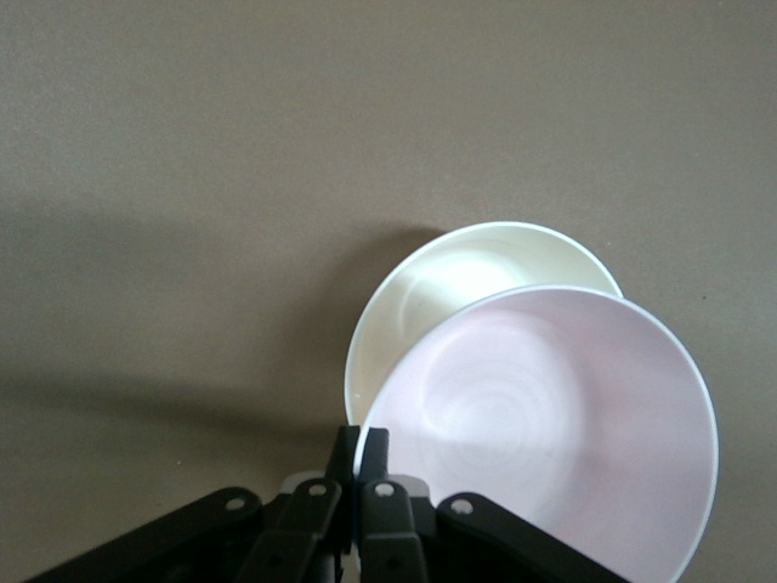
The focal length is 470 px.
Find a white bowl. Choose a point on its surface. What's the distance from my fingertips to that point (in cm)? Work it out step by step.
Where the fingertips would meet: at (362, 474), depth ≈ 16.4 cm
White bowl: at (468, 270), depth ≈ 21.0 cm
Ahead = object depth - fingertip depth = 21.0 - 16.4 = 4.6 cm
Right of the fingertips ≈ 4.4 cm
Down from the fingertips ≈ -7.4 cm
Total distance = sqrt(ahead^2 + right^2 + down^2) = sqrt(4.6^2 + 4.4^2 + (-7.4)^2) = 9.8 cm
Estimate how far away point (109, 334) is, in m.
0.18
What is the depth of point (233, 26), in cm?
17.9
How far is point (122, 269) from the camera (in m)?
0.18
